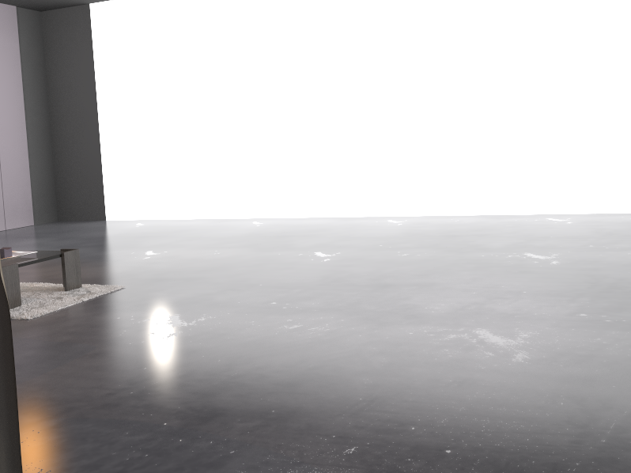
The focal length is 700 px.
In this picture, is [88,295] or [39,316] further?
[88,295]

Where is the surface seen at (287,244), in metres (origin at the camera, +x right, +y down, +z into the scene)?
(-0.26, 0.07, 6.45)

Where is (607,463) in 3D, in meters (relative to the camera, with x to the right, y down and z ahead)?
(0.80, 0.62, 1.98)

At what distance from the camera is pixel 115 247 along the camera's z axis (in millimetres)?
6985

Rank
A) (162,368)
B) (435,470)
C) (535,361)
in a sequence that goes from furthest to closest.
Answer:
(162,368), (535,361), (435,470)

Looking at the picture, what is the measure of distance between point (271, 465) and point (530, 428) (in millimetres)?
812

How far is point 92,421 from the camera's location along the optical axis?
251cm

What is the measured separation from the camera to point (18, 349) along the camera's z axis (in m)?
3.49

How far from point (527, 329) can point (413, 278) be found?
1371mm

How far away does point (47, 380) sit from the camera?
9.78 feet

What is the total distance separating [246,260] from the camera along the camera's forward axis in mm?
5711

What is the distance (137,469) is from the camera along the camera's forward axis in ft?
6.95

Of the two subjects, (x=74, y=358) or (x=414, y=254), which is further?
(x=414, y=254)

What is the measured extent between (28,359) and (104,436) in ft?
3.70

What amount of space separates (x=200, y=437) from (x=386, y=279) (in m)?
2.48

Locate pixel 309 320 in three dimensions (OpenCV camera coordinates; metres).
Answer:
(-0.03, 0.44, 3.70)

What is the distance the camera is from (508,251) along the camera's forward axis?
5.42 metres

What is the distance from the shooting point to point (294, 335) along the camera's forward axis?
343 centimetres

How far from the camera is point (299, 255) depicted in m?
5.79

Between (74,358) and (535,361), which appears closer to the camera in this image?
(535,361)

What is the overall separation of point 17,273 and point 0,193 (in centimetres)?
534

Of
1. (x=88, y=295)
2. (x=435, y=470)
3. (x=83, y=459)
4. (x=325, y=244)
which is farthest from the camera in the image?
(x=325, y=244)

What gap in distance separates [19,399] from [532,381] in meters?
1.96
